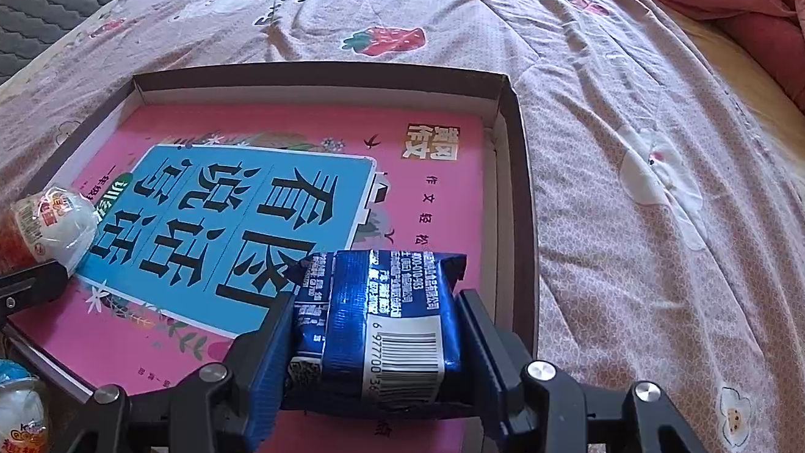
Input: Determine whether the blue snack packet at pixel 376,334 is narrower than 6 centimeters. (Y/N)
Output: Y
